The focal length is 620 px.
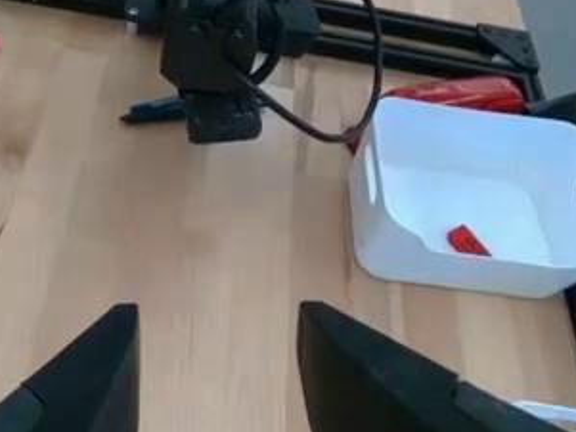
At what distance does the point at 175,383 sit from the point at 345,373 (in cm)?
37.4

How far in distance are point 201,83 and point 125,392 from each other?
0.343m

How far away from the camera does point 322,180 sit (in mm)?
590

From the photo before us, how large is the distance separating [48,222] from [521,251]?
415 millimetres

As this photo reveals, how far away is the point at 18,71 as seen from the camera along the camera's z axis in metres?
0.570

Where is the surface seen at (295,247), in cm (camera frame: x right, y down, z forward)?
(0.4, 2.7, 53.9)

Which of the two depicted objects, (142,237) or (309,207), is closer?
(142,237)

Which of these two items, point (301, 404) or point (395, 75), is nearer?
point (301, 404)

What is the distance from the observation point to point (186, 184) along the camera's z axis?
21.51 inches

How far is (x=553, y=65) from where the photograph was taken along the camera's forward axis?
2.337m

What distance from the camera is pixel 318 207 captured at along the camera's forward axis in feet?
1.869

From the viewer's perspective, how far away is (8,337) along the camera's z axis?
42.5 centimetres

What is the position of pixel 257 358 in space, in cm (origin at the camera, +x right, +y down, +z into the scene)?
(-2.4, 10.8, 47.1)

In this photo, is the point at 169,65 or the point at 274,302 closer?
the point at 169,65

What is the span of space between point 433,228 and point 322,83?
0.194 m

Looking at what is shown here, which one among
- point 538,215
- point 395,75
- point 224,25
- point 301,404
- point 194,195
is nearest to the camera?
point 224,25

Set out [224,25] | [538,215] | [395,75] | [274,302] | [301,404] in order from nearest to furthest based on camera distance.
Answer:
[224,25] → [301,404] → [274,302] → [538,215] → [395,75]

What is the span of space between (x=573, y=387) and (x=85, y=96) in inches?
19.10

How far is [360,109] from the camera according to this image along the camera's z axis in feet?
2.159

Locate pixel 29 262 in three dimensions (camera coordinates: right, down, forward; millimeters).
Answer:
(-202, 37, 462)

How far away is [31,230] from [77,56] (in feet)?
0.697

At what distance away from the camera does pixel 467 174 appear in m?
0.632

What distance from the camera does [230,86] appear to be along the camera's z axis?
1.343 ft
